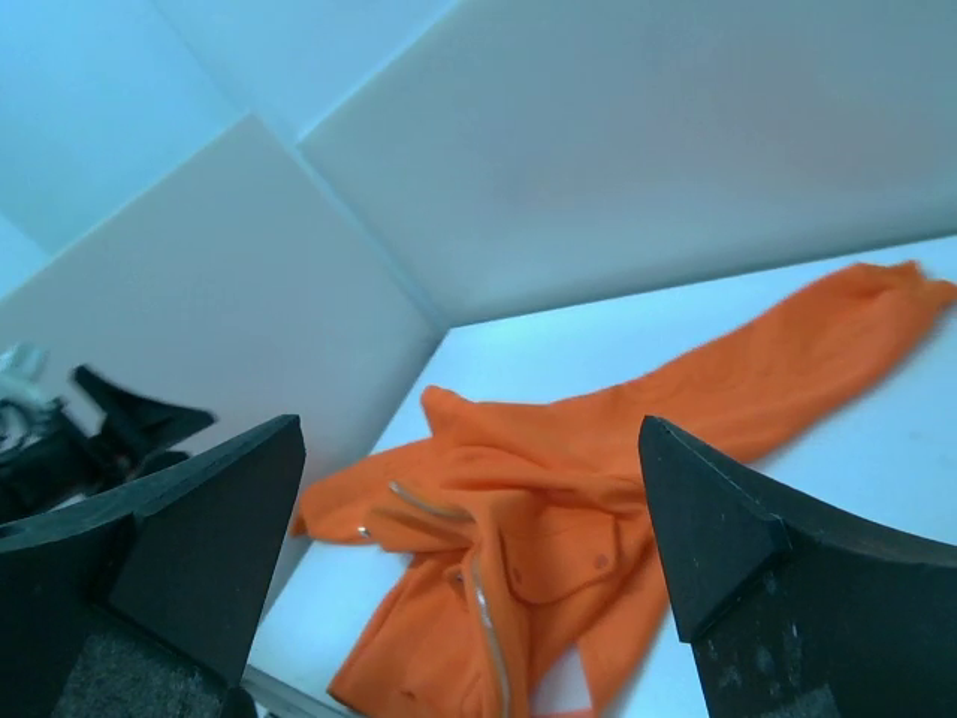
Operator: From the wrist camera view, how far is the zipper teeth at pixel (x=476, y=575) from the fingertips (cm)?
Robot: 44.8 cm away.
